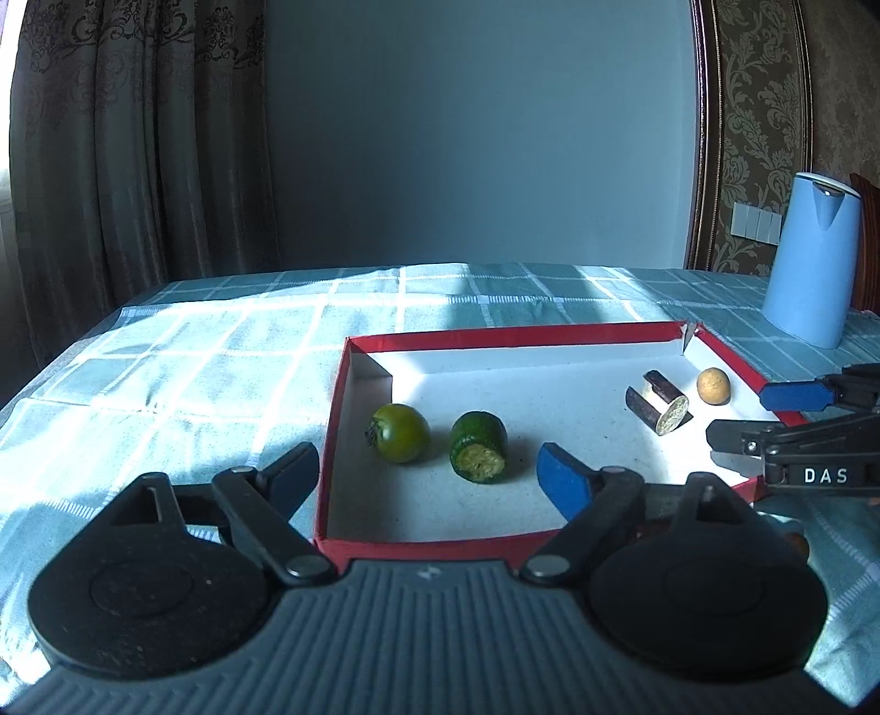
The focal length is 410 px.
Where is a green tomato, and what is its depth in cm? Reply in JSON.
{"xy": [399, 433], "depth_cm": 22.3}
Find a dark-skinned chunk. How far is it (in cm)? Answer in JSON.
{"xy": [658, 402], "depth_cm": 24.5}
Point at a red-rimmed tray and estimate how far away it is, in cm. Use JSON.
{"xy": [550, 330], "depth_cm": 32.8}
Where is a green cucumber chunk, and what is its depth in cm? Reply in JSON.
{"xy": [478, 455], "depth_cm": 21.4}
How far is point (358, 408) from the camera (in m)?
0.284
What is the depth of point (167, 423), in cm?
25.9
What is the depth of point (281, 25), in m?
0.917
